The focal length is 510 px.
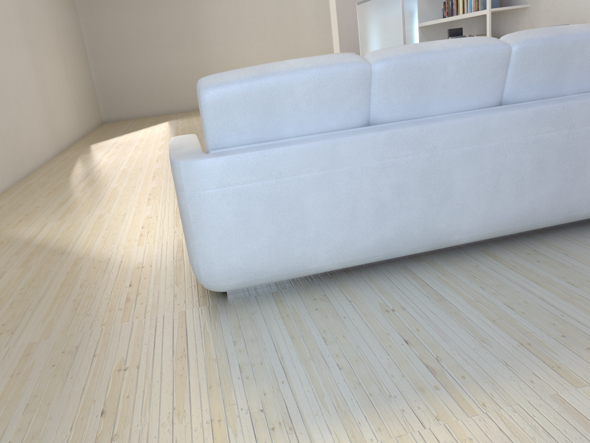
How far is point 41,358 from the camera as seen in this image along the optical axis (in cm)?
173

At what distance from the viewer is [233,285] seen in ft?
6.32

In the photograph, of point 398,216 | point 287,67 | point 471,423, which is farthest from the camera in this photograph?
point 398,216

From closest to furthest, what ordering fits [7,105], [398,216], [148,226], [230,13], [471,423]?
1. [471,423]
2. [398,216]
3. [148,226]
4. [7,105]
5. [230,13]

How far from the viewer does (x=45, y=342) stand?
1839mm

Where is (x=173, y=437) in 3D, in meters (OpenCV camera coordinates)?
(-0.30, 0.54, 1.28)

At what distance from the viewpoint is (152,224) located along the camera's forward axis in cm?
314

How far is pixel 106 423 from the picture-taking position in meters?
1.36

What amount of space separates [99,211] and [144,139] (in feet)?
13.3

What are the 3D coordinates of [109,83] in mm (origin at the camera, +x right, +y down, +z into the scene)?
(-4053, -3007, 11180)

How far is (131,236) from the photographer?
294cm

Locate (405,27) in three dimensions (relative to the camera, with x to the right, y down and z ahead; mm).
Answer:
(1426, -2486, 6570)

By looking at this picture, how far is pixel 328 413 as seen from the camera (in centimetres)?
129

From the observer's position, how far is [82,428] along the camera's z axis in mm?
1351

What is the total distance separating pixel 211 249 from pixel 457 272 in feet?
3.10

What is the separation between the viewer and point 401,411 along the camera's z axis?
1.27 m

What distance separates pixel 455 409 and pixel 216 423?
0.60m

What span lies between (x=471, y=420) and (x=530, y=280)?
81cm

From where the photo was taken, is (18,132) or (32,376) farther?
(18,132)

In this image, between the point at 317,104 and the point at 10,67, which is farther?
the point at 10,67

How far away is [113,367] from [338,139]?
1.08 m

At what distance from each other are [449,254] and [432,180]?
0.37 m
